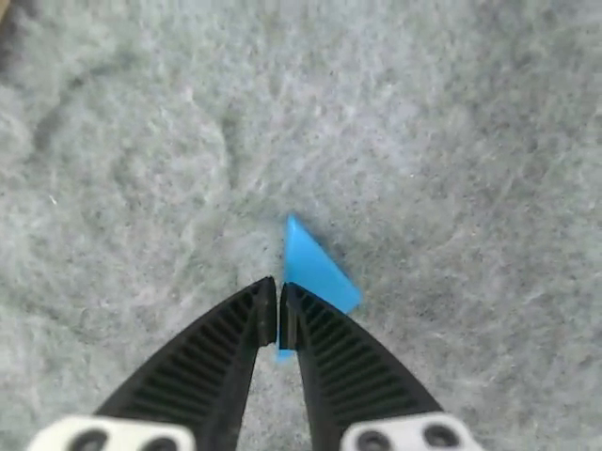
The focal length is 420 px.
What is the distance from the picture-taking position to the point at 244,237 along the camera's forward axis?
0.128 metres

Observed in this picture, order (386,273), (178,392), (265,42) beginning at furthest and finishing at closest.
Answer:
(386,273), (265,42), (178,392)

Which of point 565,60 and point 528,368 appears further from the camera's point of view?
point 528,368

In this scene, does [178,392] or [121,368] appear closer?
[178,392]

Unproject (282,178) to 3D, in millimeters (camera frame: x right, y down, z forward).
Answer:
(-8, -14, 124)

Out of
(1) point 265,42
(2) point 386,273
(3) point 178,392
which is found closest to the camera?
(3) point 178,392

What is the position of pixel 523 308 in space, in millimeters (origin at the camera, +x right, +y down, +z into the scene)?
(73, 29, 147)

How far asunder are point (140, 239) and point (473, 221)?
0.337 ft

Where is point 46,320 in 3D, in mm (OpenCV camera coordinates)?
(-79, 28, 127)

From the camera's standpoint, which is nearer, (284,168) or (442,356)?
(284,168)

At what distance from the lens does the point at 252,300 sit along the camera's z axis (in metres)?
0.115

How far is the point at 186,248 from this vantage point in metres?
0.127

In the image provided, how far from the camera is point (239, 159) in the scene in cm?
12.1

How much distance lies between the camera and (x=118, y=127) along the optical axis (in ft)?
0.379

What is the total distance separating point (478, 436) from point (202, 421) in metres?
0.122

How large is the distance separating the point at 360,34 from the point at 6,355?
141 mm

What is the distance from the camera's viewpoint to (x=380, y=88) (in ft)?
0.400

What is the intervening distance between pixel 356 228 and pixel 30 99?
9.6cm

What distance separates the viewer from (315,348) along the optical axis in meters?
0.100

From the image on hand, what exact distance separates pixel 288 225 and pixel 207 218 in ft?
0.078

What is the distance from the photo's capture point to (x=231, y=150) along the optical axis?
0.395 ft

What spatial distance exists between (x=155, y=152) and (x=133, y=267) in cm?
3.5

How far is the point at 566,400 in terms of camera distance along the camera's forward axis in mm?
159
